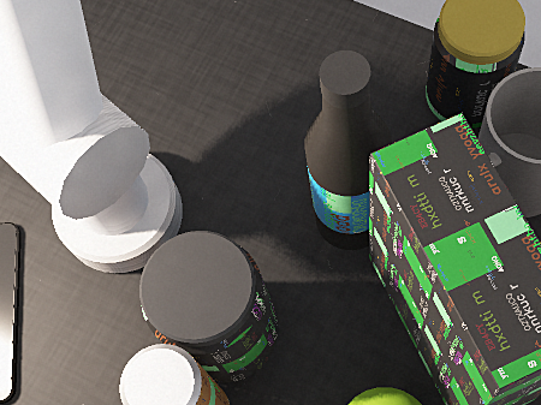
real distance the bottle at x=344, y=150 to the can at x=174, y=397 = 19.1 centimeters.
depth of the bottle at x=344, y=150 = 54.9 centimeters.
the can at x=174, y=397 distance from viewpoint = 53.2 centimeters.
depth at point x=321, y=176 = 57.6 centimeters.
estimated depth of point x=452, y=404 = 61.0 centimeters.
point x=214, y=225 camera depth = 71.9 centimeters.
